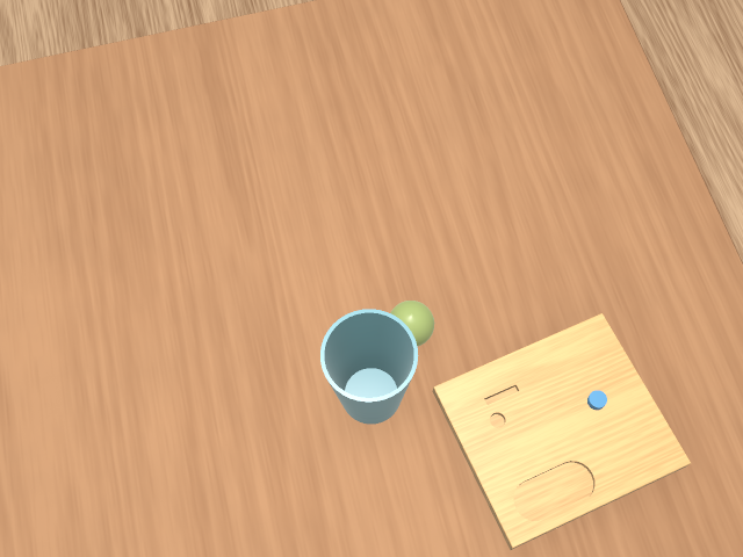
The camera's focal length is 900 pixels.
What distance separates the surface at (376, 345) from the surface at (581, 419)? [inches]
7 in
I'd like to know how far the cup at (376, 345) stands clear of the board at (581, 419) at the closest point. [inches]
1 in
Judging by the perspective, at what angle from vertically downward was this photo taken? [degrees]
24 deg
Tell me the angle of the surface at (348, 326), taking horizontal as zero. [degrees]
84 deg
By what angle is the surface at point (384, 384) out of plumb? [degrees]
90 deg
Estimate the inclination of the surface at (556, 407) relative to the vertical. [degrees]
90 deg
